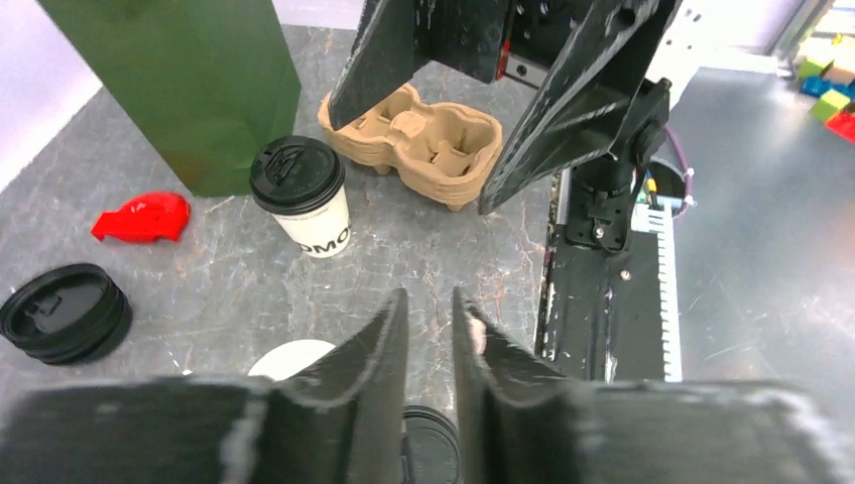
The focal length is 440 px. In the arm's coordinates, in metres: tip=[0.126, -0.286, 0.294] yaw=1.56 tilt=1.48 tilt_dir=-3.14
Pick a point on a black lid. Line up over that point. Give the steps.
Black lid: at (297, 170)
Where the gripper would land: (453, 443)
Error right in the picture: about -0.135 m
Error up in the picture: about 0.217 m
Picture right, in the arm's axes = (cos(yaw), sin(yaw)) = (cos(1.56), sin(1.56)) = (0.011, 1.000)
Picture up, in the arm's axes = (-sin(yaw), cos(yaw)) = (-1.000, 0.011)
Move = error right * picture right + error up * picture up = -0.135 * (0.011, 1.000) + 0.217 * (-1.000, 0.011) = (-0.218, -0.133) m
Goal = tip + move = (0.126, -0.286) + (-0.218, -0.133) = (-0.092, -0.419) m
Distance to move = sqrt((-0.218)^2 + (-0.133)^2) = 0.255 m
Lined up to begin with (within 0.02 m)? 0.255 >= 0.02, so no
